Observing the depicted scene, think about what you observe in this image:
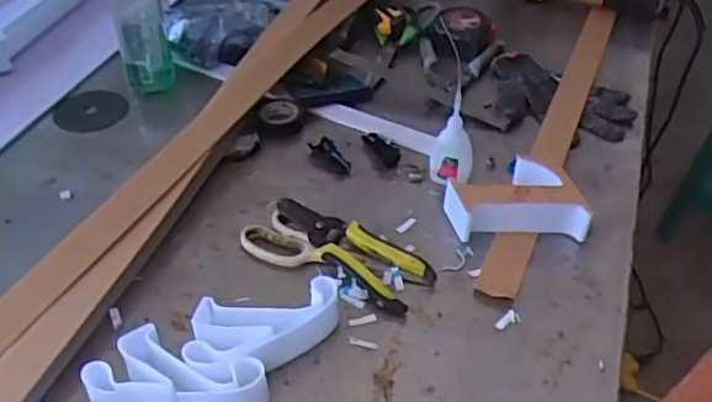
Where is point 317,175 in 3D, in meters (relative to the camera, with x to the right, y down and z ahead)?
(-0.043, -0.028, 0.782)

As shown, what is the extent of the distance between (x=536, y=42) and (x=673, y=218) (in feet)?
3.42

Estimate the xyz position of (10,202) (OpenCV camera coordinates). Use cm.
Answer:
(-35.8, 0.2, 73.0)

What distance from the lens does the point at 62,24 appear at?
0.91 meters

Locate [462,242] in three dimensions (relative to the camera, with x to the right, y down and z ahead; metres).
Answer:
(0.107, 0.041, 0.704)

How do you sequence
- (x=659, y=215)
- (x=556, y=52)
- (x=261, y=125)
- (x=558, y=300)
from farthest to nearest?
(x=659, y=215) > (x=556, y=52) > (x=261, y=125) > (x=558, y=300)

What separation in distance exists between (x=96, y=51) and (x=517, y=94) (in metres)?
0.56

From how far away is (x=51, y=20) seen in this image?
89.7cm

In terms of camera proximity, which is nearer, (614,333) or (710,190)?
(614,333)

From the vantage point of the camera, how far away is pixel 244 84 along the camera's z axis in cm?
85.3

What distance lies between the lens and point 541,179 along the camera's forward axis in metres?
0.72

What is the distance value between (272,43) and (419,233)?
32.7cm

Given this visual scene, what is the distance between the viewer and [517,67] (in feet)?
3.05

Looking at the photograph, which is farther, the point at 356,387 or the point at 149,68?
the point at 149,68

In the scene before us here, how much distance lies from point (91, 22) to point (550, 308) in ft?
2.20

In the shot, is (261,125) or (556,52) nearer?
(261,125)

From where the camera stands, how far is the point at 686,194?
1882 mm

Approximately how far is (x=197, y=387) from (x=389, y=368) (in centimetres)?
15.9

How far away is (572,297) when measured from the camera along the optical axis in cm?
65.8

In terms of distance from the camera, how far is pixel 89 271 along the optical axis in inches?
24.82

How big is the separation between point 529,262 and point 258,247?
10.41 inches

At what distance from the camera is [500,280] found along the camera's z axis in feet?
2.15

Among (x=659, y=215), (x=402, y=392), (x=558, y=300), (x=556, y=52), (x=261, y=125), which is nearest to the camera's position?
(x=402, y=392)
